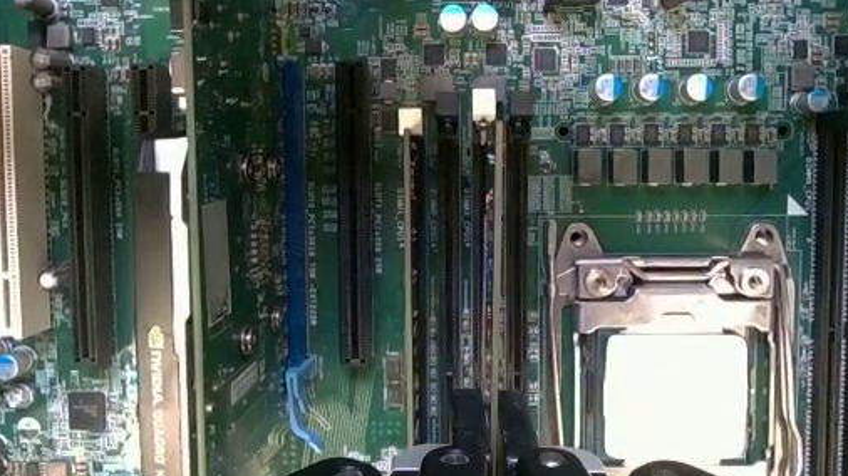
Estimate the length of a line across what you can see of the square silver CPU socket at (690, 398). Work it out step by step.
Real span ≈ 4.3 cm
Edge pixels: (604, 398), (748, 398)
Apparent span = 748 − 604 = 144 px
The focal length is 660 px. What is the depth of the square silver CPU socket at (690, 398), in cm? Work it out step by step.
Distance = focal length × real span / apparent span = 660 × 4.3 / 144 = 19.7 cm
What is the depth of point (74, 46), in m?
0.20
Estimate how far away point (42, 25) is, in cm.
20.1
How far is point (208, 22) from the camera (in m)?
0.14
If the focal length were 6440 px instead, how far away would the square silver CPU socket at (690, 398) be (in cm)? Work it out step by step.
Distance = focal length × real span / apparent span = 6440 × 4.3 / 144 = 192.3 cm
